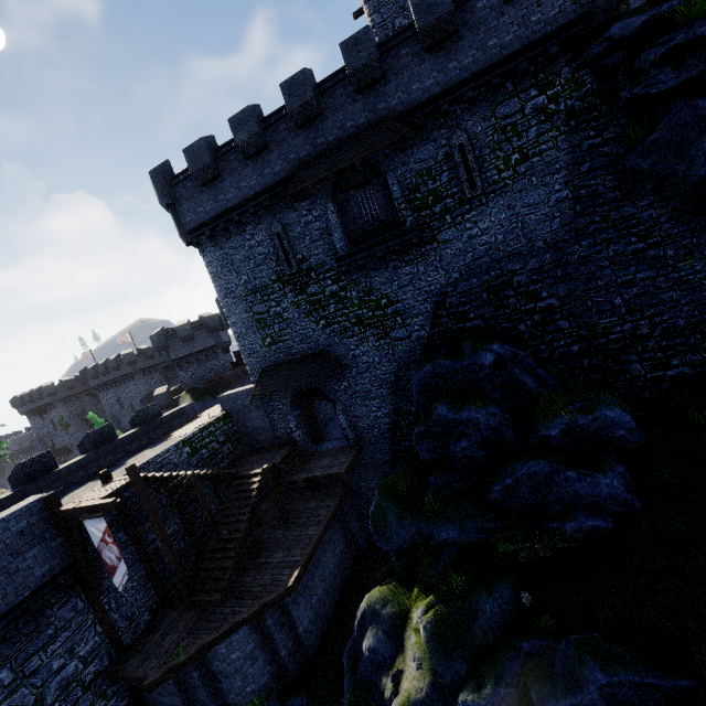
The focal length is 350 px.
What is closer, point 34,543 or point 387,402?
point 34,543

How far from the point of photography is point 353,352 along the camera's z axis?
18.5 m

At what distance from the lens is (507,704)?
10094mm

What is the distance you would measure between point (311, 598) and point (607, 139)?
22.3 m

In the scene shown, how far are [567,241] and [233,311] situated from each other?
16765 mm

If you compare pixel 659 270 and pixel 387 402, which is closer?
pixel 659 270

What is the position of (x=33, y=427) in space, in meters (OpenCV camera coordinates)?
(-55.92, 13.04, 61.81)

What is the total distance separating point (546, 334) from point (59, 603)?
68.2ft

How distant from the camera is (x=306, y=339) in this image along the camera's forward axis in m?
19.2

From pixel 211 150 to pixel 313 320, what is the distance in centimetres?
983

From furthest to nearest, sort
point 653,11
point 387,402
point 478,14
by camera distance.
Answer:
point 387,402, point 478,14, point 653,11

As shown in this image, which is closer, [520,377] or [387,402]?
[520,377]

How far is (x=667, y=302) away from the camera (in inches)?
514

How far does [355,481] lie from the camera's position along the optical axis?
20266mm

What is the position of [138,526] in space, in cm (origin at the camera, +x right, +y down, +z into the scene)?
(-933, 756, 1535)

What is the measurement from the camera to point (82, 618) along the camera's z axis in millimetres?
12812

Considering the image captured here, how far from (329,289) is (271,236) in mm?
4100

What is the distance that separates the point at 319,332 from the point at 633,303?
1363cm

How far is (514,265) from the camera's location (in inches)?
583

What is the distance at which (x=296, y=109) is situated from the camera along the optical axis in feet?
51.0

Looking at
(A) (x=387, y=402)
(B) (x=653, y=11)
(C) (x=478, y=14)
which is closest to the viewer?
(B) (x=653, y=11)

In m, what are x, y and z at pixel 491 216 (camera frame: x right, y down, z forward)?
(5.86, -5.76, 14.94)

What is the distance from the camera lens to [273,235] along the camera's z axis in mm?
18125
